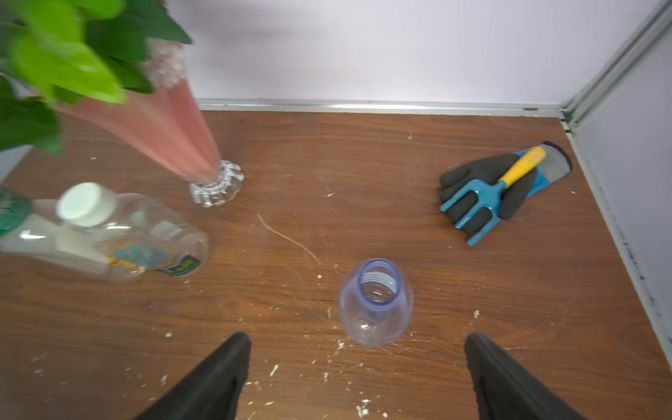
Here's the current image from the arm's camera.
So that the arms' paths don't cross, which object should the right-hand arm in the image handle, the dark glove or the white cap at <87, 204>?
The dark glove
Flicking between left and right images of a stereo camera here, which would appear to jump more: the dark glove or the white cap at <87, 204>?
The white cap
If you stood in front of the camera facing into its lens, which hand would be on the side of the dark glove: left or right?
Left
If the two objects were slid sideways until they lined up along the camera's line of sight, which would block the other from view, the white cap at <87, 204> or the dark glove?
The white cap
To set a sponge in the opposite half of the image from the pink flower vase, should the robot put it in the right or left half?
Right
Which way, left or right, should a helper shove the pink flower vase, as seen by the camera, so the gap between it and the gripper grows?
Left
